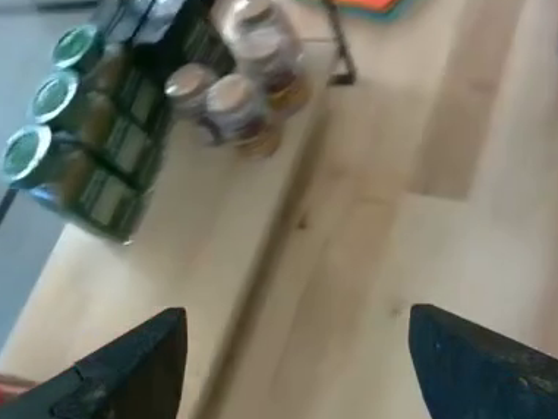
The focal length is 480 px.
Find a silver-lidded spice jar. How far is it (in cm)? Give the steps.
Location: (237, 110)
Endpoints: (218, 81), (269, 154)
Size in the image = √((269 - 218)² + (154 - 81)²) = 89 px
Real size ≈ 6.4 cm
Depth = focal length × real size / size in the image = 480 × 6.4 / 89 = 34.5 cm
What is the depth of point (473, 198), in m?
0.332
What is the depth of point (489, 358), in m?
0.076
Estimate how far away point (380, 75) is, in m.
0.407
